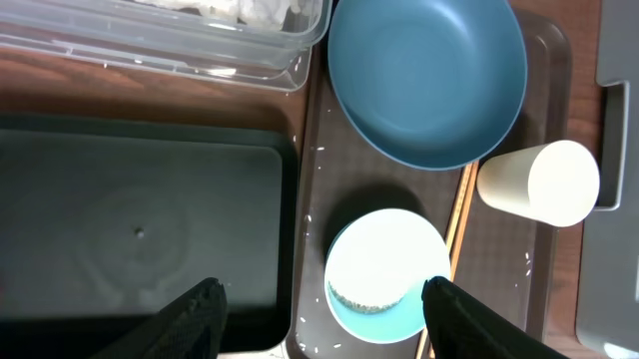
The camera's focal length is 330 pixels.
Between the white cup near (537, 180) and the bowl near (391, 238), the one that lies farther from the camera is the bowl.
